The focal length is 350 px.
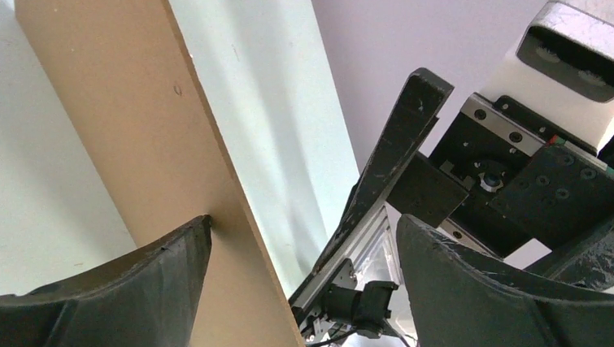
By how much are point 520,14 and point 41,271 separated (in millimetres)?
731

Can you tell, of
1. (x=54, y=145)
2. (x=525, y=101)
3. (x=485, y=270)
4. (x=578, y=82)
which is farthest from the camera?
(x=54, y=145)

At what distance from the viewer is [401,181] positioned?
223 mm

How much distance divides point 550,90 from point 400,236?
0.319 feet

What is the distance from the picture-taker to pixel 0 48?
295 millimetres

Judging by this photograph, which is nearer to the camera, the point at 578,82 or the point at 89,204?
the point at 578,82

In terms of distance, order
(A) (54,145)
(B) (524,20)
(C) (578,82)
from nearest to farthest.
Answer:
(C) (578,82) → (A) (54,145) → (B) (524,20)

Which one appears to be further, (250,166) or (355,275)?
(355,275)

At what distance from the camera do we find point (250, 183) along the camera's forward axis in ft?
1.699

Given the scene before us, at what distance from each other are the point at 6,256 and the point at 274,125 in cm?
37.4

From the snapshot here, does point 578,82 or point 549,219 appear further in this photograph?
point 549,219

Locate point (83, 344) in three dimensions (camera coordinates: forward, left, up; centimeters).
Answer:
(6.4, 4.2, -3.2)

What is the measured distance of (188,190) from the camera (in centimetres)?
16.8

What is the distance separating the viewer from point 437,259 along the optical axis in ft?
0.332

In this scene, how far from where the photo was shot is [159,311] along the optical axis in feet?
0.318

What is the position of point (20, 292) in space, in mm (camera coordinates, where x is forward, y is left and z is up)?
(295, 246, -103)

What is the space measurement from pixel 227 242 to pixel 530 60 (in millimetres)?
157

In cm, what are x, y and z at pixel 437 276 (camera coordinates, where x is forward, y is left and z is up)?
(10.1, -3.8, -3.0)

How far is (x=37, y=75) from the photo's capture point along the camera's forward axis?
31.5 centimetres

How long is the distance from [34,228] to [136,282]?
0.981 ft

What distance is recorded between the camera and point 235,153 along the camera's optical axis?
49.8 cm

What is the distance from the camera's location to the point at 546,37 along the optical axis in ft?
0.437

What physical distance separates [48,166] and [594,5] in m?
0.392
